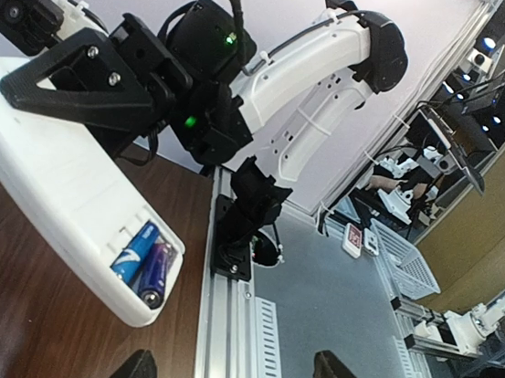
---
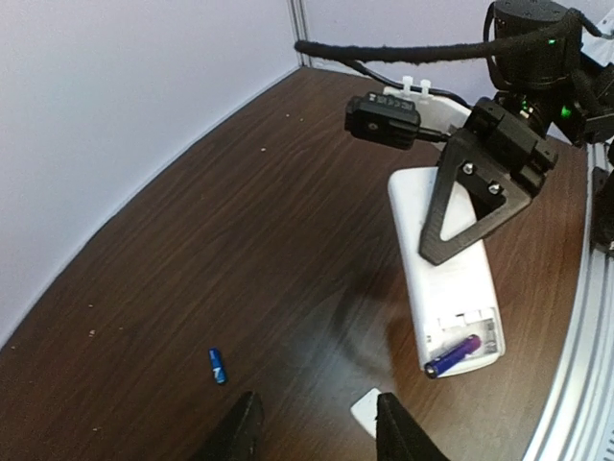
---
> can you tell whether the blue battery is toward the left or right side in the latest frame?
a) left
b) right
a
